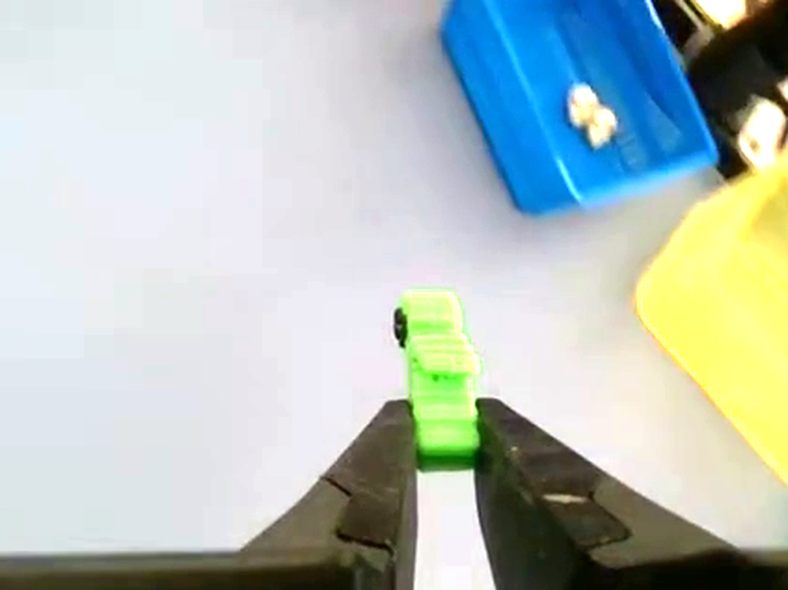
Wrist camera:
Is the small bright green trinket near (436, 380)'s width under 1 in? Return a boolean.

True

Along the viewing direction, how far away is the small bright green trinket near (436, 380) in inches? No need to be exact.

4 in

